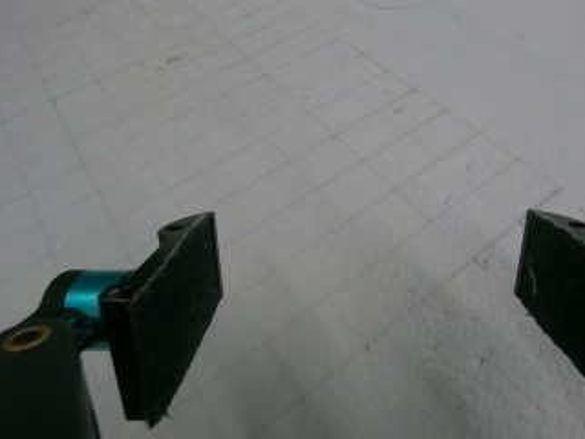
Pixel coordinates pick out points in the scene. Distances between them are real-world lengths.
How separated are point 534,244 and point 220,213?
109 millimetres

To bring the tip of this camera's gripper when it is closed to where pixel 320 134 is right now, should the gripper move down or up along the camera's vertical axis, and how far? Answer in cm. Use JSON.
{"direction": "up", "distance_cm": 4.4}

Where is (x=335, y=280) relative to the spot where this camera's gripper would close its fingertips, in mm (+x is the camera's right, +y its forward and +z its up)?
(-4, 22, -14)

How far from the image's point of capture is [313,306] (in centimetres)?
12.9

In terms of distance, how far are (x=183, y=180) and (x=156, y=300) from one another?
0.347 ft

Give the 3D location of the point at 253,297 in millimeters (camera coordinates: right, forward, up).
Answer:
(-13, 134, -26)

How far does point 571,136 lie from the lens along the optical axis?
0.505ft

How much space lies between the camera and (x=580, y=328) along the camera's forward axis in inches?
2.91

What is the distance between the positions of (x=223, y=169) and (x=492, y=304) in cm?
11.5

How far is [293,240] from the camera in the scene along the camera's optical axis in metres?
0.145

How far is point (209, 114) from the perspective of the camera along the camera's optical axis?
0.633 feet

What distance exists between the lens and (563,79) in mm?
174

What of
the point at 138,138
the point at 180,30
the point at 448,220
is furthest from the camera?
the point at 180,30

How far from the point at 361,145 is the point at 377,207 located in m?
0.033

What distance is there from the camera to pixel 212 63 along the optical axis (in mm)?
217

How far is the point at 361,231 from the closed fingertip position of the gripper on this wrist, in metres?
0.033

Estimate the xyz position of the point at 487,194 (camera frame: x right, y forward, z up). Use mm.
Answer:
(73, 144, 9)

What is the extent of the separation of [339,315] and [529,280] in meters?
0.057

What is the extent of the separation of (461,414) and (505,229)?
6.5 centimetres

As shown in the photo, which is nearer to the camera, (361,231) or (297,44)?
(361,231)

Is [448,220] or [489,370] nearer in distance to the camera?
[489,370]

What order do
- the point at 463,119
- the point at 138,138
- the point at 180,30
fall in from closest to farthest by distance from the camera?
the point at 463,119
the point at 138,138
the point at 180,30

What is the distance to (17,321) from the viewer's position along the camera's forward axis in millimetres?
143

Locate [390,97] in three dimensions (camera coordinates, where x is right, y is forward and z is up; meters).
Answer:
(0.046, 0.182, 0.057)

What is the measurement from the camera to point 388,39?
0.209m

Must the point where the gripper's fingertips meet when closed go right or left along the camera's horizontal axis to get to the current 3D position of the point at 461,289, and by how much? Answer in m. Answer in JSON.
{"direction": "right", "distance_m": 0.036}

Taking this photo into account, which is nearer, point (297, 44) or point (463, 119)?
point (463, 119)
